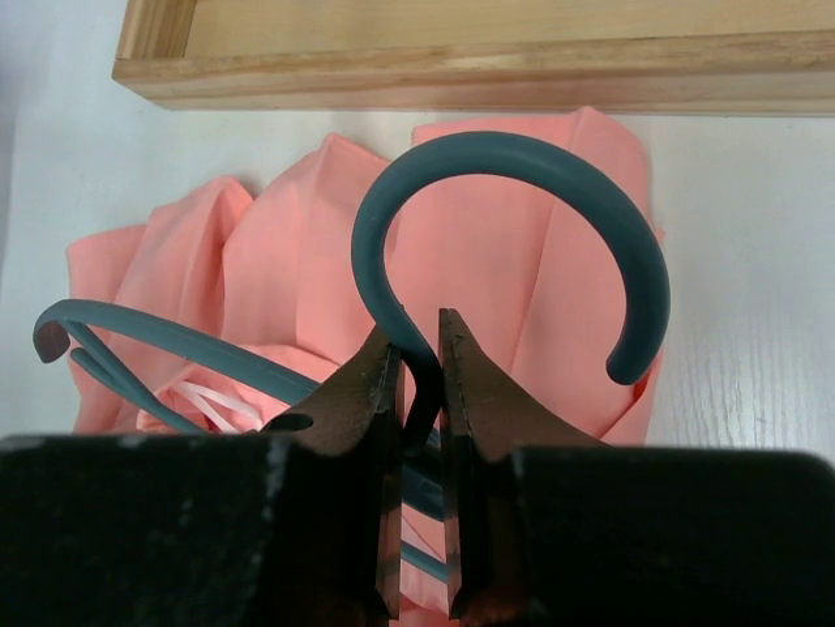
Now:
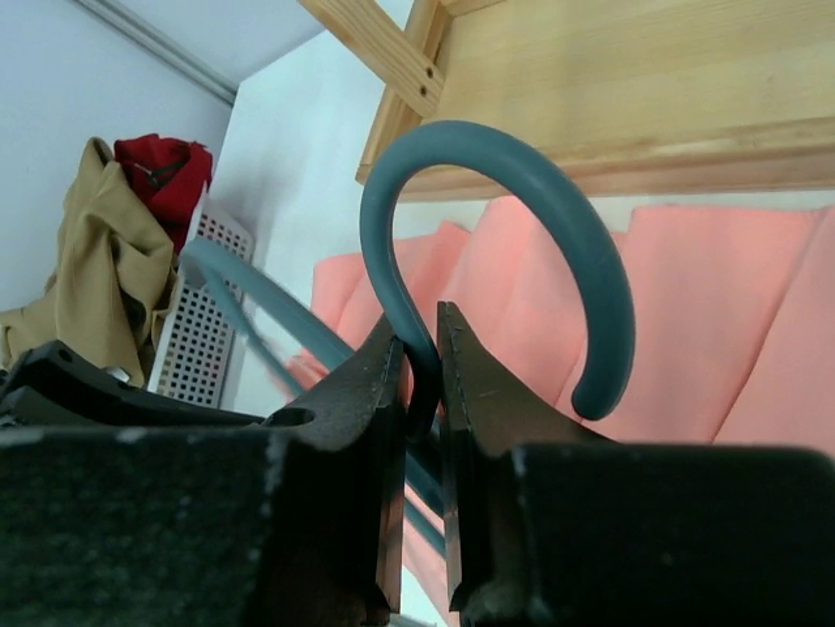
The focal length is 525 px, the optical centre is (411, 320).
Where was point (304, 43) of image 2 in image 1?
out of view
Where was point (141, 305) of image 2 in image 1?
out of view
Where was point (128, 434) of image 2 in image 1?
on the gripper
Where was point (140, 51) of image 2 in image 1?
out of view
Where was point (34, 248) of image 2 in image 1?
out of view
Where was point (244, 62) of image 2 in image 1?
out of view
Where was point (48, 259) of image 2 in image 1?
out of view
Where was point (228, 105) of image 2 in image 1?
out of view
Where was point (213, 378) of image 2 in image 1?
out of view
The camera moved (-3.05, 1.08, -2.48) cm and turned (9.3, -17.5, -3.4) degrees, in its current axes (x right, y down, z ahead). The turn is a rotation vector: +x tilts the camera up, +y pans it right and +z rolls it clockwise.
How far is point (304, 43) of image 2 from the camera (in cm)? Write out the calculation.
Match in image 1: out of view, so can't triangulate
Estimated depth ≈ 73.6 cm
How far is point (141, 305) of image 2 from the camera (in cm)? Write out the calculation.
Match in image 1: out of view, so can't triangulate
Estimated depth ≈ 58.1 cm
